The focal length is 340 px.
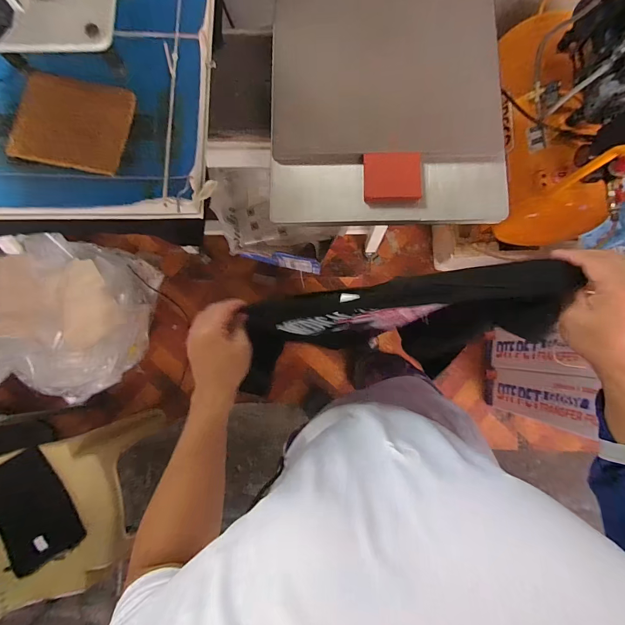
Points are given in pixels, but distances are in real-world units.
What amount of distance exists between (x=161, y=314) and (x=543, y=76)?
5.431 ft

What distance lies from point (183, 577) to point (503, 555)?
0.23 m

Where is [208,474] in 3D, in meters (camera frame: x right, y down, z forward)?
(-0.129, 0.201, 0.422)

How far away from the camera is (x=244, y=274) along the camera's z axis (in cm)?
165.8

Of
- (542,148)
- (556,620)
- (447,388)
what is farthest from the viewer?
(447,388)

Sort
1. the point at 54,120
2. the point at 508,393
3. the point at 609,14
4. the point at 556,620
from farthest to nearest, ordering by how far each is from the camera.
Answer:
the point at 508,393 → the point at 609,14 → the point at 54,120 → the point at 556,620

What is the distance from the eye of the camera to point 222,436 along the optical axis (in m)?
0.45

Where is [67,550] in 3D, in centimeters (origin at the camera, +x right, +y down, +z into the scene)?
(-71.4, 69.2, 99.0)

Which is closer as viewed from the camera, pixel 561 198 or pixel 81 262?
pixel 561 198

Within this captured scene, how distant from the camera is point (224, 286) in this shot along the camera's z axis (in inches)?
64.12

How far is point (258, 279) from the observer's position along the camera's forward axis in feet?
5.53

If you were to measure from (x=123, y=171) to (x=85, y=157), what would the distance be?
64 millimetres

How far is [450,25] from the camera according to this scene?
68.0 cm

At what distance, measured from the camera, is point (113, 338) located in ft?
3.91

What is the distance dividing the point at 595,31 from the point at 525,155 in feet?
0.97

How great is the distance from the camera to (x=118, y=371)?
4.239ft

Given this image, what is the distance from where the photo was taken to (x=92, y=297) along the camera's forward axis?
115.7cm

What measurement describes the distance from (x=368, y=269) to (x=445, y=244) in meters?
0.34

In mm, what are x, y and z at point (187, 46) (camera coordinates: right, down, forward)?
(-206, -439, 561)

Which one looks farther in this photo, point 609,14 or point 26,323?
point 26,323

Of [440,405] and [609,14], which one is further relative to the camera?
[609,14]

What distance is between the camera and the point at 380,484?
0.29 meters

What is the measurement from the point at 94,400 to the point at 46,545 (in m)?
0.63
